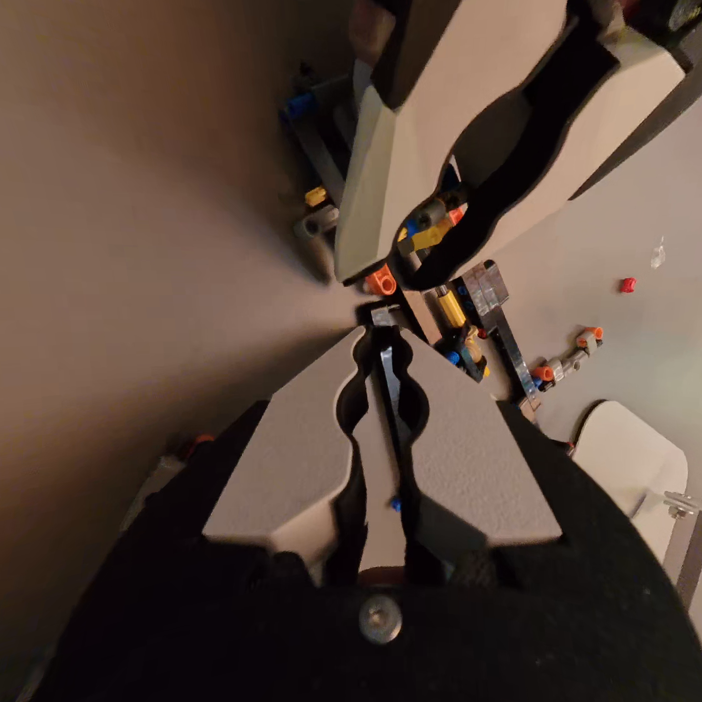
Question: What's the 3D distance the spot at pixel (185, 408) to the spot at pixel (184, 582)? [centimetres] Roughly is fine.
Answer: 8 centimetres

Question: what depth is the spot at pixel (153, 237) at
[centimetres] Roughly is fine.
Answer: 12 centimetres

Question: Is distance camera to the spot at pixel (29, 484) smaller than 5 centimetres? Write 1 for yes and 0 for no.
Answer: 0

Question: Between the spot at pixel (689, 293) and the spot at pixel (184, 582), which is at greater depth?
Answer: The spot at pixel (689, 293)

